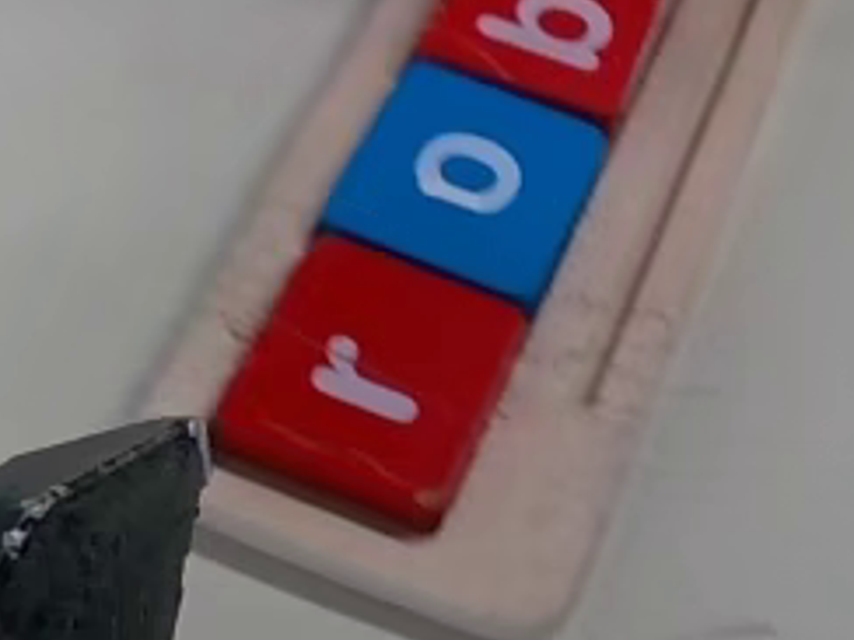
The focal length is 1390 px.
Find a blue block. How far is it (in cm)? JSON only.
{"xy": [470, 180], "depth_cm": 19.3}
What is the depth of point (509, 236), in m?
0.190
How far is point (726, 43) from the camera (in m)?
0.214
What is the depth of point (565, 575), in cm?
17.3
